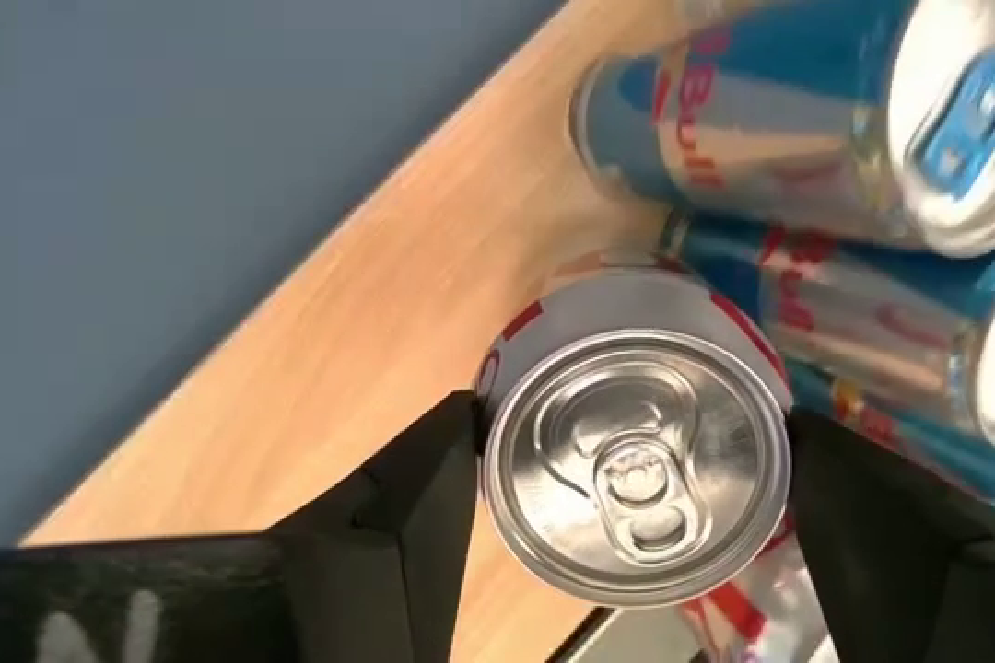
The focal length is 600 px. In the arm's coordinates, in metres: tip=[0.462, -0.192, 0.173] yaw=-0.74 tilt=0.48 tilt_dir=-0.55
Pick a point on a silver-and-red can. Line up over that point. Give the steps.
Silver-and-red can: at (634, 463)
Going straight down, the gripper lands at: (638, 435)
Offset right in the image ~ -0.004 m
Offset up in the image ~ -0.001 m
Image right, in the arm's axes = (cos(yaw), sin(yaw)) = (cos(-0.74), sin(-0.74)) = (0.738, -0.674)
Image up, in the arm's axes = (-sin(yaw), cos(yaw)) = (0.674, 0.738)
Move = offset right * image right + offset up * image up = -0.004 * (0.738, -0.674) + (-0.001) * (0.674, 0.738) = (-0.004, 0.002) m
Target = tip + move = (0.462, -0.192) + (-0.004, 0.002) = (0.458, -0.190) m
Length of the move = sqrt((-0.004)**2 + 0.002**2) = 0.004 m
Lined up before the move (within 0.02 m)? 0.004 < 0.02, so yes
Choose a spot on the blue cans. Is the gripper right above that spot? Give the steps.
Blue cans: at (909, 203)
Going straight down, the gripper lands at: (638, 435)
Offset right in the image ~ 0.043 m
Offset up in the image ~ 0.042 m
Image right, in the arm's axes = (cos(yaw), sin(yaw)) = (cos(-0.74), sin(-0.74)) = (0.738, -0.674)
Image up, in the arm's axes = (-sin(yaw), cos(yaw)) = (0.674, 0.738)
Move = offset right * image right + offset up * image up = 0.043 * (0.738, -0.674) + 0.042 * (0.674, 0.738) = (0.060, 0.002) m
Target = tip + move = (0.462, -0.192) + (0.060, 0.002) = (0.522, -0.190) m
Length of the move = sqrt(0.060**2 + 0.002**2) = 0.060 m
Lined up (within 0.02 m)? 0.060 >= 0.02, so no
